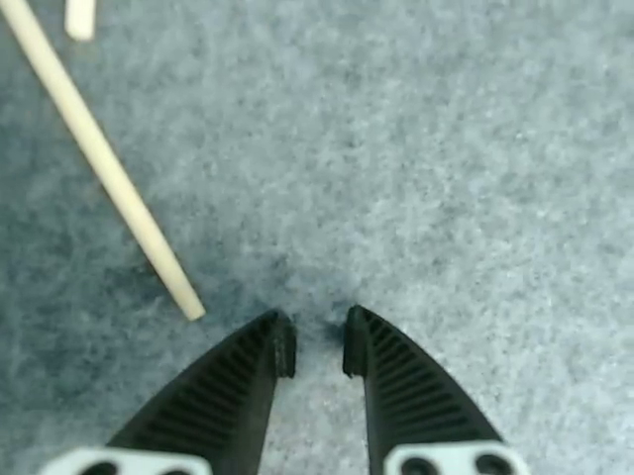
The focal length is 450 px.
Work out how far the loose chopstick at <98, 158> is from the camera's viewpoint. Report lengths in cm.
10.2 cm.
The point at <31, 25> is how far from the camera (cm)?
9.9 cm.
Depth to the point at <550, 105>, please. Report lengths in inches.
4.6 in.
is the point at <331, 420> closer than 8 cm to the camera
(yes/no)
No.
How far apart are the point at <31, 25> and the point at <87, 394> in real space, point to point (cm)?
8.8 cm.
